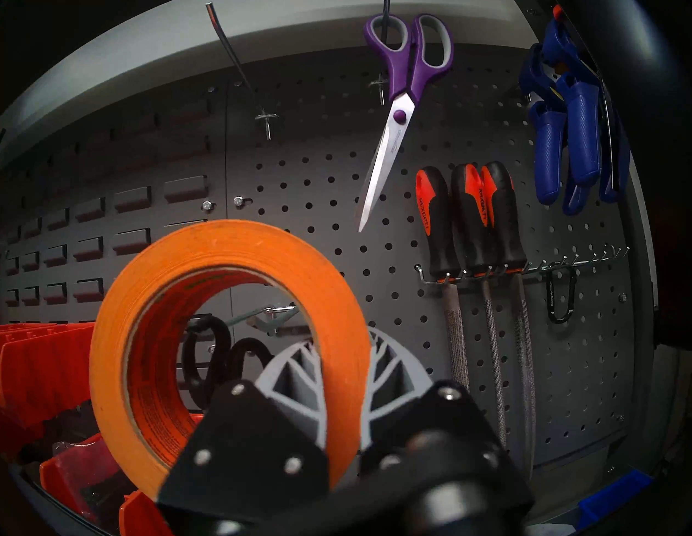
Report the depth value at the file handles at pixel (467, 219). 239 millimetres
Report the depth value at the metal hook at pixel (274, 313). 262 millimetres
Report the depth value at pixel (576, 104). 170 millimetres
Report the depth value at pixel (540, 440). 241 millimetres
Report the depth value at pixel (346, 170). 274 millimetres
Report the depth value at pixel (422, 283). 262 millimetres
